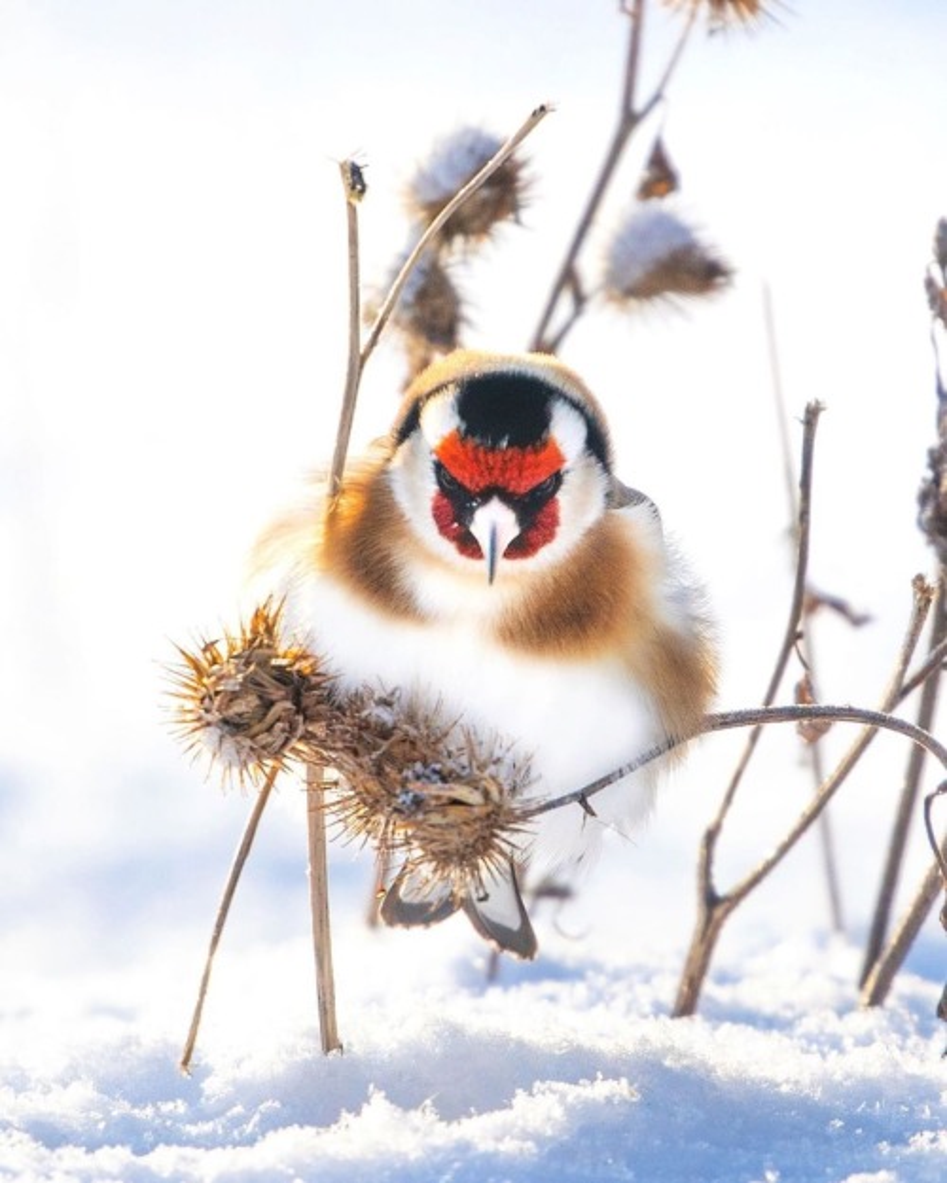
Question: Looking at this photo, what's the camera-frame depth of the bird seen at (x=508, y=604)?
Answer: 29.4 cm

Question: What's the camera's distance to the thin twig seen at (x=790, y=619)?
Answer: 32.7 cm

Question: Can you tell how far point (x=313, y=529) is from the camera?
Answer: 30.7 cm

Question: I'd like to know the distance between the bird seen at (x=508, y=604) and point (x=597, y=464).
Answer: 2.1 cm

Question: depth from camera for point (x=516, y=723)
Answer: 29.4 cm

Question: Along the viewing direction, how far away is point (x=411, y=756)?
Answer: 28.0 cm

